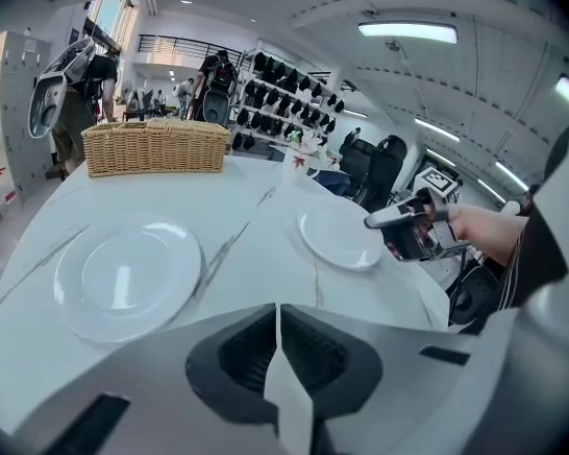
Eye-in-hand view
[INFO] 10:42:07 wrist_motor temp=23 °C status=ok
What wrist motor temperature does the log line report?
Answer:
23 °C
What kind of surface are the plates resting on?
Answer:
They are on a white tabletop with grey, marble-like veins.
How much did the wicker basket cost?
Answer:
I can't tell from the photo.
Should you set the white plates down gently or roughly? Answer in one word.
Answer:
Gently
Give me the depth of the spot at pixel x=278, y=96. Give it in inches.
Answer:
82.1 inches
How far is the spot at pixel x=275, y=98 from where the picture was taken? Give it in inches.
Answer:
81.6 inches
Compute the depth of the wicker basket at pixel x=155, y=146 in camera coordinates. Give it in inches.
Answer:
9.2 inches
When you look at this picture and think about how far things are from the camera, which would you say is nearer, the spot at pixel x=300, y=304 or the spot at pixel x=367, y=152?
Answer:
The spot at pixel x=300, y=304
